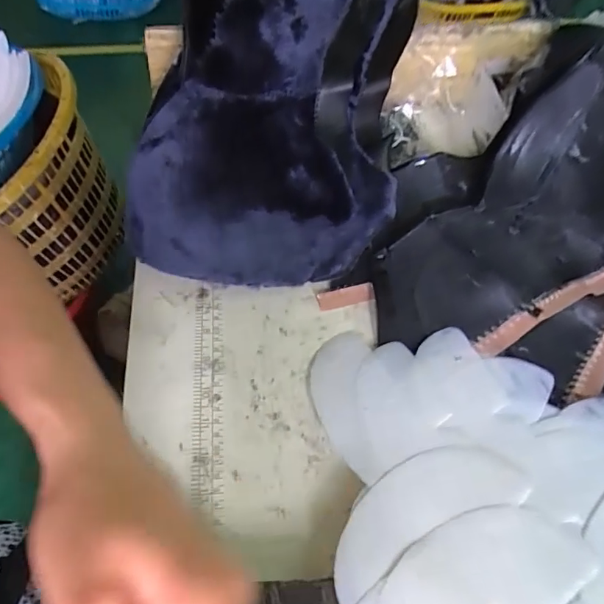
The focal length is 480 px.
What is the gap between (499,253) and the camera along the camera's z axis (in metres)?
0.44

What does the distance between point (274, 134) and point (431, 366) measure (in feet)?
0.77

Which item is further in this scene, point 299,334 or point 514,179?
point 514,179

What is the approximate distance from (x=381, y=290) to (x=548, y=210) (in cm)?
17.0

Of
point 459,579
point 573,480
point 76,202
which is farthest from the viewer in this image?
point 76,202

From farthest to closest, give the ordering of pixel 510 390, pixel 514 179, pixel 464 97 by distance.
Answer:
pixel 464 97
pixel 514 179
pixel 510 390

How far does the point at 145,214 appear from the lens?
15.48 inches

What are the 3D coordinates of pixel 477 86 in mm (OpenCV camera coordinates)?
(174, -220, 540)

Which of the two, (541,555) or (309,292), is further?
(309,292)

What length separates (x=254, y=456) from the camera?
0.33m

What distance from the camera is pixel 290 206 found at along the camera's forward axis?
41.0 centimetres

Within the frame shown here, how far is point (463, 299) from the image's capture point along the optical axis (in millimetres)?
406

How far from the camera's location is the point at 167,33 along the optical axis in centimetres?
46.3

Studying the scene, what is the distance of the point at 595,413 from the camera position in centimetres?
36.2

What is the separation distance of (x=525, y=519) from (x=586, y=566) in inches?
1.53

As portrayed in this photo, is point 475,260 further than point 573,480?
Yes

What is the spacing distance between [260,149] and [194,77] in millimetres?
87

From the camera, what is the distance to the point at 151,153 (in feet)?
1.31

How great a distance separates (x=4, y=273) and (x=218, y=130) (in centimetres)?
22.0

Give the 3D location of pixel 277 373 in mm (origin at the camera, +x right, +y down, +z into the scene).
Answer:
(-21, 56, 368)

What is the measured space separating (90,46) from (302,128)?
2129 mm

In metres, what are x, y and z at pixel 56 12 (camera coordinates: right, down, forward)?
(-1.102, -1.282, 2.070)

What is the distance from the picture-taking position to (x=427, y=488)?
0.31m
